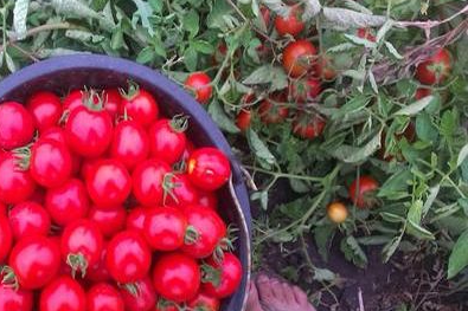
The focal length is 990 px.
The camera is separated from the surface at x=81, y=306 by 0.83 m.
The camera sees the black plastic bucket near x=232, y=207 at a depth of 0.90 m.
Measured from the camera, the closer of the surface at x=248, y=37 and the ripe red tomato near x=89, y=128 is the ripe red tomato near x=89, y=128.
